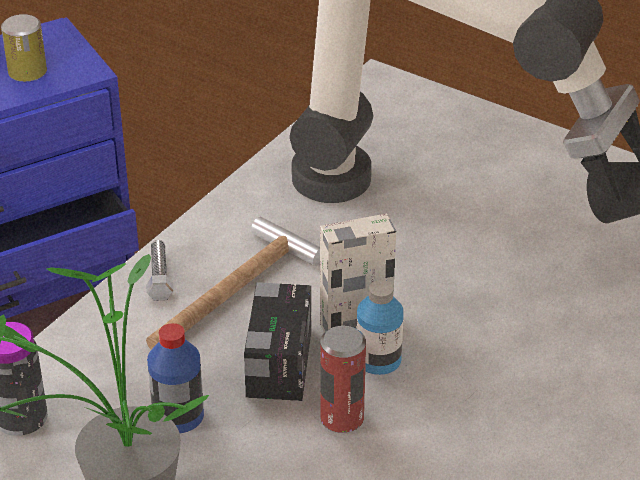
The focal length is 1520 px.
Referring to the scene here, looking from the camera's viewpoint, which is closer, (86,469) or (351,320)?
(86,469)

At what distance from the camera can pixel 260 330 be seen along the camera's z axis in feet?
6.103

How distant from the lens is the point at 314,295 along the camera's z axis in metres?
2.027

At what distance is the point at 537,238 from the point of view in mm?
2121

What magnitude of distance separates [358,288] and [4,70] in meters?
1.277

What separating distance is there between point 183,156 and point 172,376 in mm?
2031

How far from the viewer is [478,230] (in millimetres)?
2134

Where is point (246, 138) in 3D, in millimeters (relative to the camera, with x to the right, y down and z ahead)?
(-185, -255, 3822)

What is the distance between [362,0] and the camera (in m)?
1.995

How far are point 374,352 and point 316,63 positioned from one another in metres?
0.431

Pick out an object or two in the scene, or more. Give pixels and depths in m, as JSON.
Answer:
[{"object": "box", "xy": [353, 265], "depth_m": 1.887}]

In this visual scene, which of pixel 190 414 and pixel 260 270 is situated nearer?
pixel 190 414

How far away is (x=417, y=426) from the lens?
1841 mm

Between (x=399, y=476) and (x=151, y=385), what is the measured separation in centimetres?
31.2

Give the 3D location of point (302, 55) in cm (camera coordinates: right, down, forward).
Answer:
(-4.7, -50.0, 412.2)

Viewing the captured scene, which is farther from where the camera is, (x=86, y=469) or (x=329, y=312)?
(x=329, y=312)

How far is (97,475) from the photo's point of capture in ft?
5.380

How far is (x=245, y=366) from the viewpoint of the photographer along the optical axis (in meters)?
1.844
